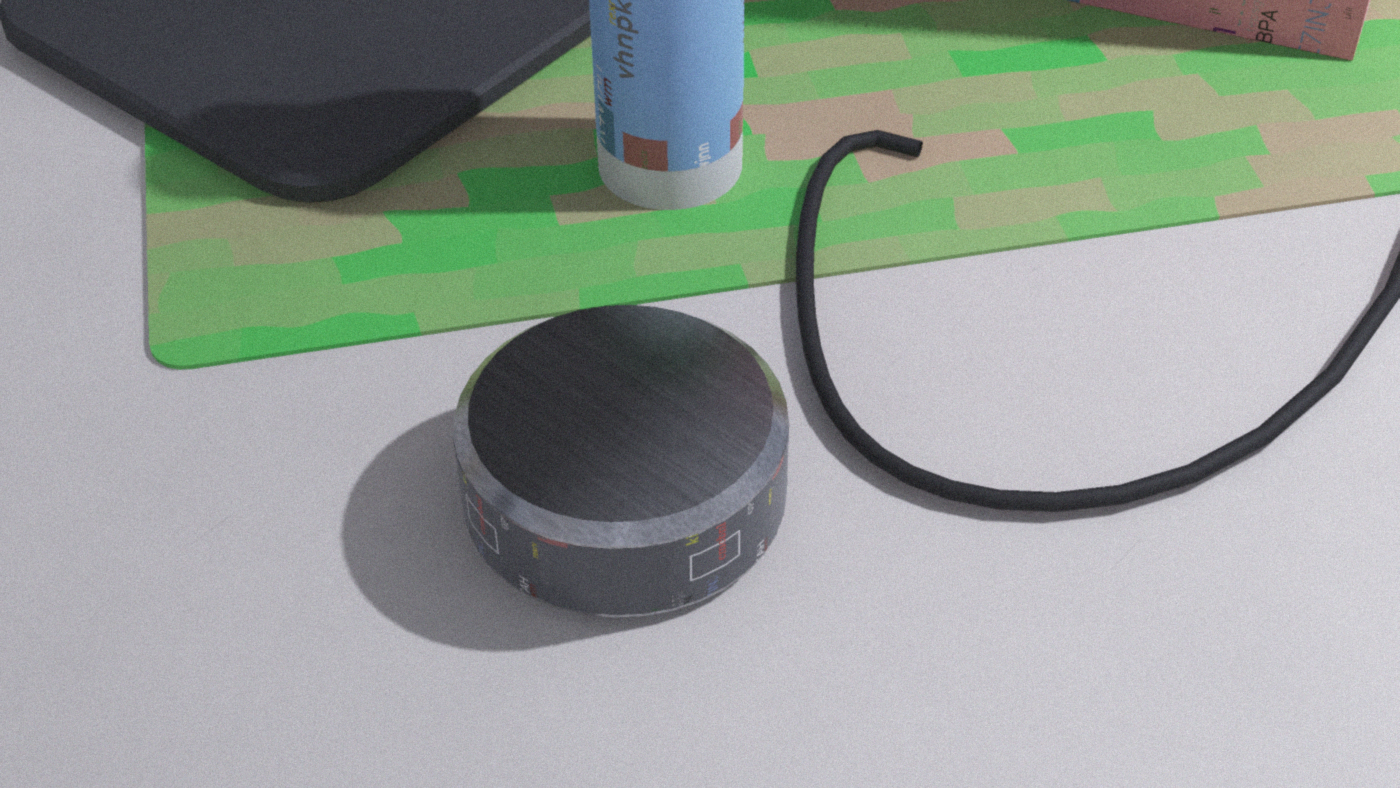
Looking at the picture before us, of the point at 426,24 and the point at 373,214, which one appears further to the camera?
the point at 426,24

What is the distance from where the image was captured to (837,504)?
0.53 m

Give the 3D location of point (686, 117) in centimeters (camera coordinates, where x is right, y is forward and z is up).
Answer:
(-0.4, 59.1, 8.1)

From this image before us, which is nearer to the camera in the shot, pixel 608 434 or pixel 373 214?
pixel 608 434

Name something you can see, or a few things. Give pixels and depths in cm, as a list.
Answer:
- can [622,460]: 49.5 cm

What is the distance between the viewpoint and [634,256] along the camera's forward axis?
60.0 centimetres

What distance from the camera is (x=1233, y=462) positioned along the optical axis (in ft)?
1.76

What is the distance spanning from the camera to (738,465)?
1.619 ft

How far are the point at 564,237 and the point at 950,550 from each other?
0.16m

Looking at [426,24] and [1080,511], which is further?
[426,24]

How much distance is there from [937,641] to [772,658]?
0.135ft

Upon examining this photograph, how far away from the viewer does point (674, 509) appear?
0.48 meters

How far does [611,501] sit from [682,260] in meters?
0.13

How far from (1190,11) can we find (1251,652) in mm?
265

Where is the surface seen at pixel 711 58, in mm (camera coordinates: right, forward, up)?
(3, 580, 97)

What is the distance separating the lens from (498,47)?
658mm

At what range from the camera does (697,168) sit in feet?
1.99

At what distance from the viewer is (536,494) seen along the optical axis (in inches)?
19.18
